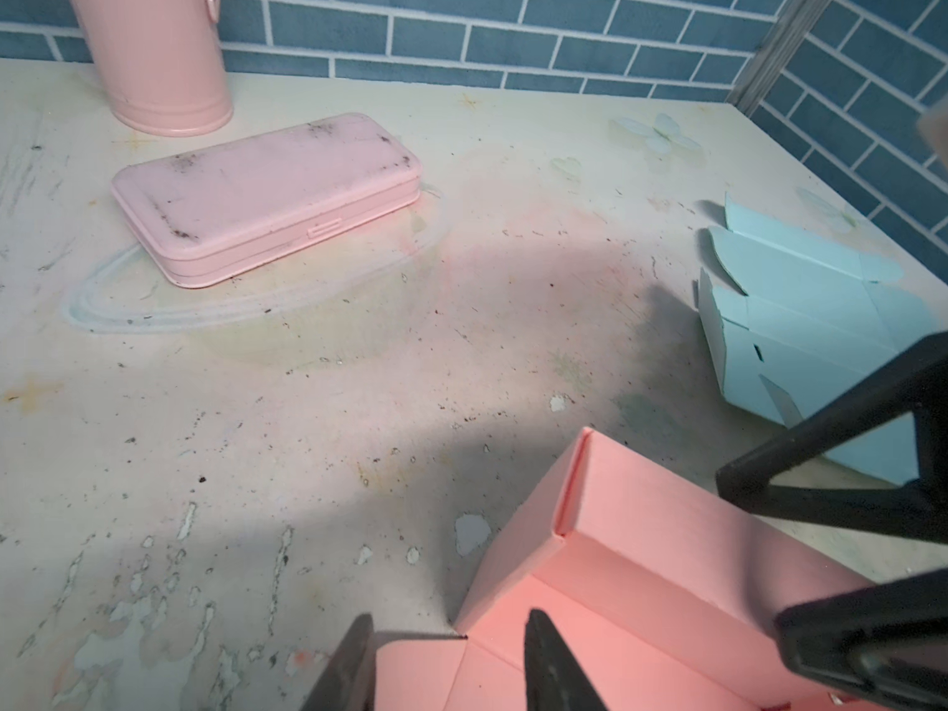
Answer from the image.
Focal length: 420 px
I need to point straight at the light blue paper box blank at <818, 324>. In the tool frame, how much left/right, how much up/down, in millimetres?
right 338; down 32
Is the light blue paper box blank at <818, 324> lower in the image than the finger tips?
no
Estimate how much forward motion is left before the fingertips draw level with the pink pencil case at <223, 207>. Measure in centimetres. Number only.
22.7
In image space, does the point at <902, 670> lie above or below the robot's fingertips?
below
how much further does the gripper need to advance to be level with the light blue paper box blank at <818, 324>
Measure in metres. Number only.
0.295
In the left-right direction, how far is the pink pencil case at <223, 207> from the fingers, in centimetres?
left 13.8
